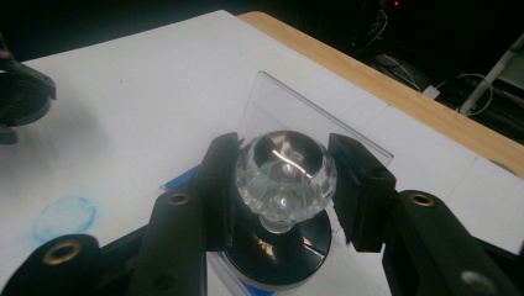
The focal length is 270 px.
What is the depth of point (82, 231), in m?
0.229
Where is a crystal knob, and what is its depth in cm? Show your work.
Pixel: (286, 170)
Edges: (244, 199), (327, 153)
Size in the image = √((327 - 244)² + (199 - 153)²) = 95 px
Physical size ≈ 3.1 cm
Distance from the camera = focal length × physical size / size in the image = 270 × 3.1 / 95 = 8.8 cm
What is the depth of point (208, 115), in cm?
33.8
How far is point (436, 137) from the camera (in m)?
0.335
